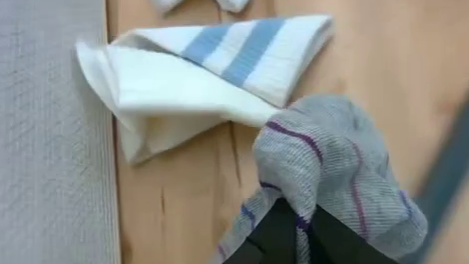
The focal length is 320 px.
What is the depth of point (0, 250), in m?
0.127
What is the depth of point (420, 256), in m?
0.203
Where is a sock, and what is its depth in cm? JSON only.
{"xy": [321, 159], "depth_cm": 10.6}
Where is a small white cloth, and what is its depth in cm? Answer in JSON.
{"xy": [180, 79], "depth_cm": 21.6}
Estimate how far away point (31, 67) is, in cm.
16.6
